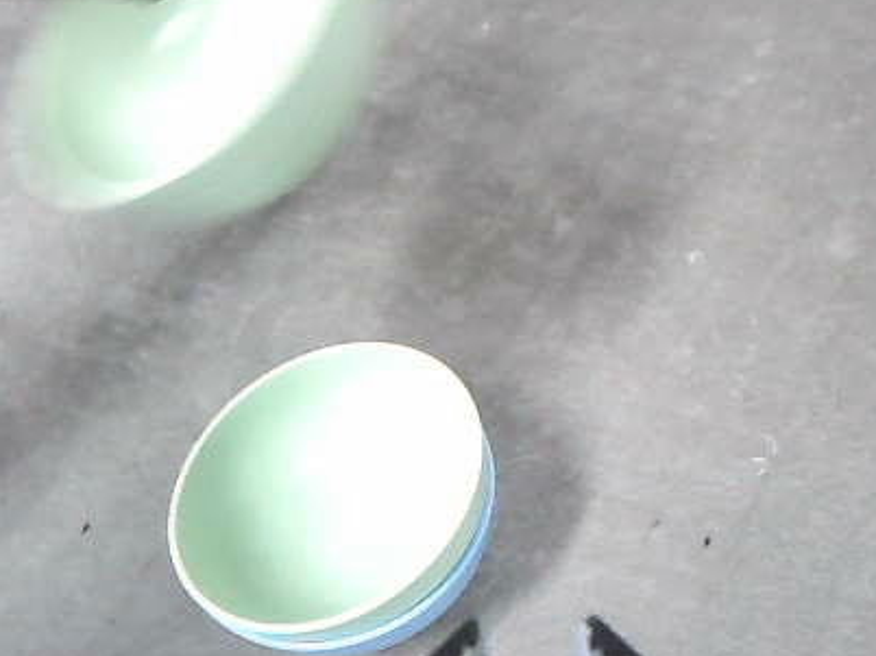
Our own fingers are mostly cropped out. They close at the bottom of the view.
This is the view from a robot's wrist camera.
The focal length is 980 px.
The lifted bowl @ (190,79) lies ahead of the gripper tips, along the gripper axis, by 13in.
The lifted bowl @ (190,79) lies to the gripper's left.
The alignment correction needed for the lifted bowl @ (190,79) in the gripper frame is 6in to the left and 3in up.
